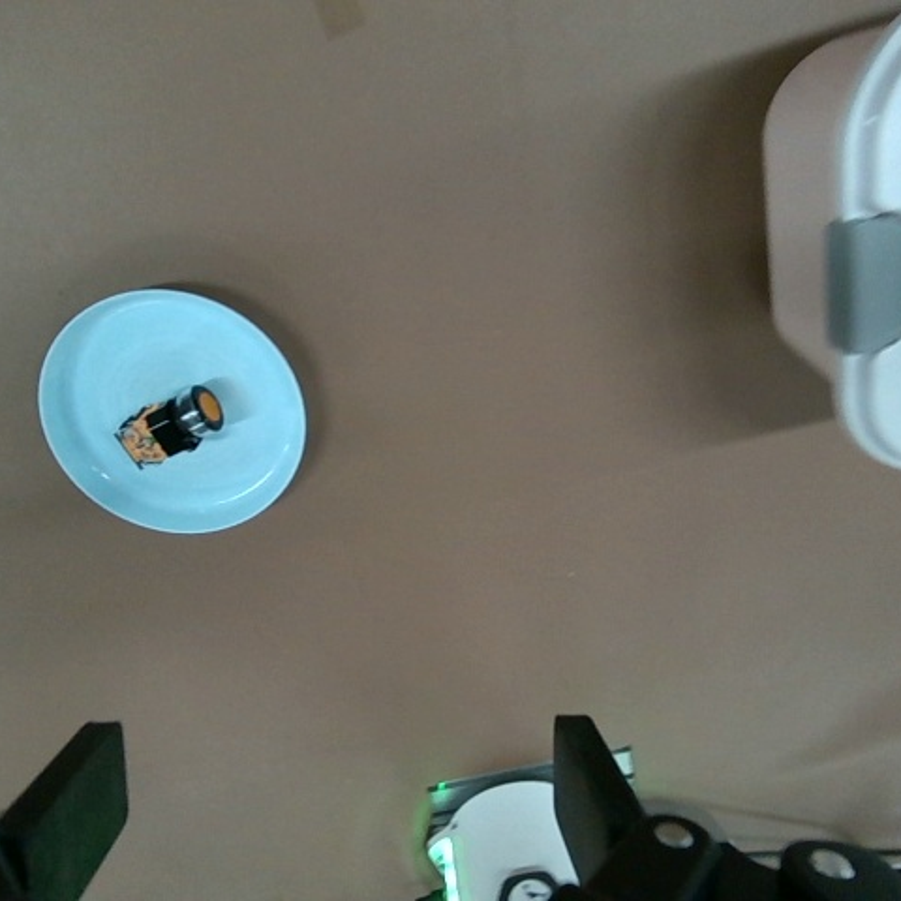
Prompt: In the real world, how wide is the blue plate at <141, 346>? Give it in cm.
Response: 18.6

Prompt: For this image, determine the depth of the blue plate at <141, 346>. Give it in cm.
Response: 50.2

